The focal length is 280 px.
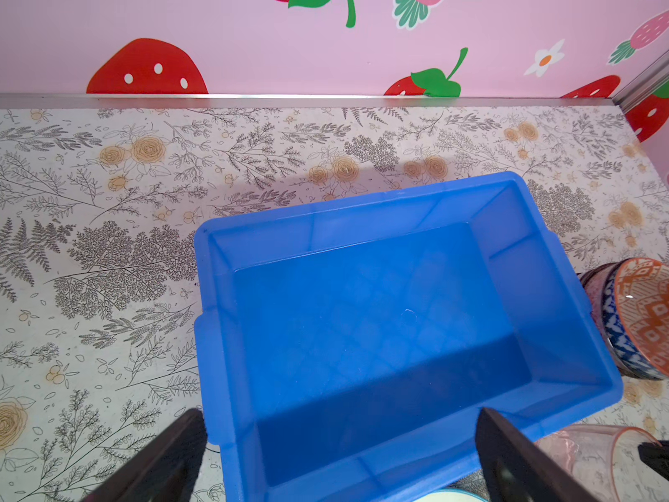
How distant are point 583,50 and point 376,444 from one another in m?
0.689

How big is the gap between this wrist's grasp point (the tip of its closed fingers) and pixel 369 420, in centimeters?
23.8

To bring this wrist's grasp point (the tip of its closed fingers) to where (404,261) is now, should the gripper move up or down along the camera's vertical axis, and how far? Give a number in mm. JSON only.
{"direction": "up", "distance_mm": 41}

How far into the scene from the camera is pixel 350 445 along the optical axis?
285 mm

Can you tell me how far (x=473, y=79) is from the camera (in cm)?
50.9

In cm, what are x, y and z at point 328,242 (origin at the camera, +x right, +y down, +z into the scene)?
(-0.7, -0.8, 33.8)

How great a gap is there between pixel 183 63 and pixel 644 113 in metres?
0.892

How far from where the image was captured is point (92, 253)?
32.6 cm

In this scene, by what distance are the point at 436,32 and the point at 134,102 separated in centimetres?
44.4

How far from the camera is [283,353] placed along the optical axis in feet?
1.010

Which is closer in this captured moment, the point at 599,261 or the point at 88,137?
the point at 88,137

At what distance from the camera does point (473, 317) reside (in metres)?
0.357

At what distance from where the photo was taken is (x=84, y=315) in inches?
11.91

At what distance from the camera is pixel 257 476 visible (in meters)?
0.239

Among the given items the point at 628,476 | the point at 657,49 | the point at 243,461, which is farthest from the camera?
the point at 657,49

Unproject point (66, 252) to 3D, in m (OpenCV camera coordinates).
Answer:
(-0.298, 0.001, 0.322)

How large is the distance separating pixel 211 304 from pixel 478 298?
325 millimetres

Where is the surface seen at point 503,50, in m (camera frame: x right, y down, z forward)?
(0.282, -0.309, 0.471)

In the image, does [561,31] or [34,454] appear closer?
[34,454]

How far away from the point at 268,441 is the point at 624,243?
0.608 m

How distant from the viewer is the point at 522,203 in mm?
323

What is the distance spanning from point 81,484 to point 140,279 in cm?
18.2

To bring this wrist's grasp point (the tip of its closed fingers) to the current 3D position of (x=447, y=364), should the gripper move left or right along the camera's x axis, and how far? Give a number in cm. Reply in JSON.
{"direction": "right", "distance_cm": 13.6}

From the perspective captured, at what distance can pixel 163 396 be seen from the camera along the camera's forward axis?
286 mm

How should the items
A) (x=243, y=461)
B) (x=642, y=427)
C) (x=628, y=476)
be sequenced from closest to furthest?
(x=243, y=461), (x=628, y=476), (x=642, y=427)

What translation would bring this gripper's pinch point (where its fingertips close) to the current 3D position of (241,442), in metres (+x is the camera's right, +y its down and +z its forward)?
(-0.073, 0.082, 0.119)
